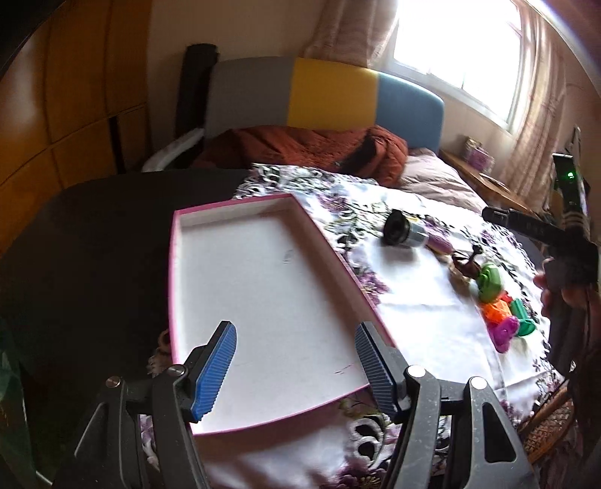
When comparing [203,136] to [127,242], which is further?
[203,136]

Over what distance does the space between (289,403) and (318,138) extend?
84.1cm

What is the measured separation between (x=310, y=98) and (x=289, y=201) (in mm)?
743

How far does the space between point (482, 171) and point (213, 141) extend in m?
1.547

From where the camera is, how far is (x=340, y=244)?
344 millimetres

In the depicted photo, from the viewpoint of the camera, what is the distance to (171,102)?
0.977 meters

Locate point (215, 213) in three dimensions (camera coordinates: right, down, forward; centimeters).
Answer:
(-12.3, -7.5, 33.6)

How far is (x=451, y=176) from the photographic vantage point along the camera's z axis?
0.652 metres

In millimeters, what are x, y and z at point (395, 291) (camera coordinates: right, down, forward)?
(130, 37, 281)

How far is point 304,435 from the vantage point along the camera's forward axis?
0.507 feet

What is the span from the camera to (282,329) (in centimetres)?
22.7

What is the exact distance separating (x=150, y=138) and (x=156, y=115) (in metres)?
0.155

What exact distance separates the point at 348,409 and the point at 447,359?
0.449ft

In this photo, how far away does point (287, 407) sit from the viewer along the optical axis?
0.561ft

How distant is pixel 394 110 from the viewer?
0.806 m

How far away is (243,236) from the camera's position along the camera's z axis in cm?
32.3

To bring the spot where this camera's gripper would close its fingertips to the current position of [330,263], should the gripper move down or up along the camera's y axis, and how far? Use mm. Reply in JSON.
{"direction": "up", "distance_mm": 34}

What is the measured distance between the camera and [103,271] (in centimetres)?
25.2

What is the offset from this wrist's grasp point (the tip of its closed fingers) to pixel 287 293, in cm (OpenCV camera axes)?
(-0.9, 0.0, 12.9)

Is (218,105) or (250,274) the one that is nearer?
(250,274)

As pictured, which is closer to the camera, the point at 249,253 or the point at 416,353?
the point at 416,353

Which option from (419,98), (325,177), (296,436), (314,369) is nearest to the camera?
(296,436)

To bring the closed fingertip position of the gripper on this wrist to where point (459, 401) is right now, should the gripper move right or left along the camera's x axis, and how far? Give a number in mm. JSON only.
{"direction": "right", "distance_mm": 59}

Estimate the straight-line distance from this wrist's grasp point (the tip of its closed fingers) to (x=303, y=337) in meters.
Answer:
0.100

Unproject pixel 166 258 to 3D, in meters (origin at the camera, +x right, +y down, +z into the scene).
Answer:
(-0.177, -0.005, 0.284)

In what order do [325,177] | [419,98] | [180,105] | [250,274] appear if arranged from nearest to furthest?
[250,274] < [325,177] < [419,98] < [180,105]

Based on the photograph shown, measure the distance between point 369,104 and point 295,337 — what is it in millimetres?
1014
